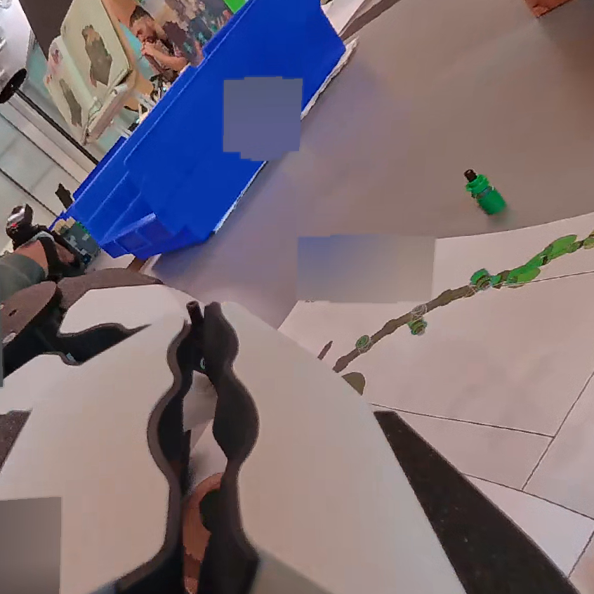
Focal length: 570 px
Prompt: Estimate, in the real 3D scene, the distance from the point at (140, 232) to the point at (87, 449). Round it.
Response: Approximately 49 cm

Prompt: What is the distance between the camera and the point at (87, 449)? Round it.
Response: Approximately 8 cm

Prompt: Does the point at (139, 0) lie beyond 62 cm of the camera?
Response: Yep

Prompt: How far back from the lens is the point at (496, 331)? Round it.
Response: Approximately 18 cm

